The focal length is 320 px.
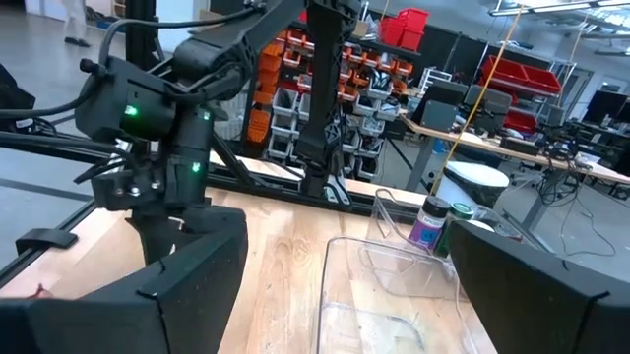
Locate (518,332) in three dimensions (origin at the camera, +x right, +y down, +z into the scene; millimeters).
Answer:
(48, 37, 74)

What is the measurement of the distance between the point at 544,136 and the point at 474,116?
64.2 centimetres

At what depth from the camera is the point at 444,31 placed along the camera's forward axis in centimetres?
469.0

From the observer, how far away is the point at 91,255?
420 mm

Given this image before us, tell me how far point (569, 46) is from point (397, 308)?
6061 millimetres

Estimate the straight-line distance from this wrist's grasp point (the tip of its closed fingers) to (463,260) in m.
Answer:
0.037

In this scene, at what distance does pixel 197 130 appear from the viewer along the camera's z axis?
330mm

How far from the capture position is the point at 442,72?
15.248ft

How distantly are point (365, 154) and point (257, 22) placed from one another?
6.509 ft

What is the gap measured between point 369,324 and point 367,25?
209.7cm

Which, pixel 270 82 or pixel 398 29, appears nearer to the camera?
pixel 398 29

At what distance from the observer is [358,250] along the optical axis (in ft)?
1.909

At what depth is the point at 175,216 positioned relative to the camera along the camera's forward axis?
1.057ft

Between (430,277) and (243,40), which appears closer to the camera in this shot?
(243,40)

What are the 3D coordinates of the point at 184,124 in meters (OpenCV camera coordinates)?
(-0.136, -0.055, 0.323)

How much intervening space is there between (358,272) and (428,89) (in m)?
1.946

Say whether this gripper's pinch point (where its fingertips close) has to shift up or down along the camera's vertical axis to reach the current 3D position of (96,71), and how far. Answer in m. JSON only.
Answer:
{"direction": "up", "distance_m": 0.110}

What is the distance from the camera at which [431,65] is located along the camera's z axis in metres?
4.858

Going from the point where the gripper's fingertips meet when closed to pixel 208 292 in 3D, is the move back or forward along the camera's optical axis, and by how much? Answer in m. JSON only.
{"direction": "back", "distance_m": 0.032}

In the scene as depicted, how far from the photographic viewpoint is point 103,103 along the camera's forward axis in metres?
0.274

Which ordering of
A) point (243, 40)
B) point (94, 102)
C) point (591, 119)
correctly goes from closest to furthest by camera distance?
point (94, 102) < point (243, 40) < point (591, 119)

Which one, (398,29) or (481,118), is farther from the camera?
(481,118)

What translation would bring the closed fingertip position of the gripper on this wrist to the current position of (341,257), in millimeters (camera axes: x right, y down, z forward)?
(31, 120, 442)

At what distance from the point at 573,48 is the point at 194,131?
615.7cm

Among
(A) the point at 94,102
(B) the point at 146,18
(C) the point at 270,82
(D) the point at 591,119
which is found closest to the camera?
(A) the point at 94,102

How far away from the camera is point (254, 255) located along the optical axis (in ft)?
1.650

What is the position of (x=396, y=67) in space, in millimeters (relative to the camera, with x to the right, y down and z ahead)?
(545, -762, 2167)
